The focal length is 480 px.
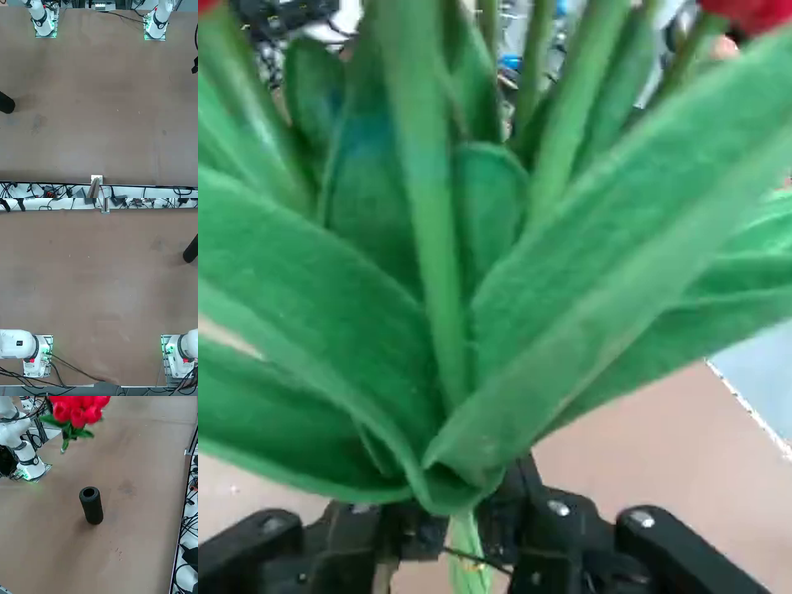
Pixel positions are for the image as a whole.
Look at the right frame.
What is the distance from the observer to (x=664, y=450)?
0.720 meters

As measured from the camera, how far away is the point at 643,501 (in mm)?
690

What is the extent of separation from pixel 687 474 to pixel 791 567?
0.239 meters

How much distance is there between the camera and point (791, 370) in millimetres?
1857

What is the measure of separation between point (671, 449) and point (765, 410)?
4.136 feet

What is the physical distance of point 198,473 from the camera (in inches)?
21.01

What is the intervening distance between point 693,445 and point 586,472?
0.191 metres

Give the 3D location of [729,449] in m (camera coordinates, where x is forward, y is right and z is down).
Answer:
(0.757, 0.377, 0.246)

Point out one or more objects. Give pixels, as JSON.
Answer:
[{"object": "leaves", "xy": [472, 284]}]

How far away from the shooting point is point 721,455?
0.750m

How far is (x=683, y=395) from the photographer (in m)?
0.753

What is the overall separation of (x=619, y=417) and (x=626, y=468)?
0.240ft

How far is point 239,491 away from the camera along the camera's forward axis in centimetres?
54.2

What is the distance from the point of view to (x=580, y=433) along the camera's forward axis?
0.685 meters

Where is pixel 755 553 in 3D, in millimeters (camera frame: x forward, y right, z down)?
(731, 407, 402)
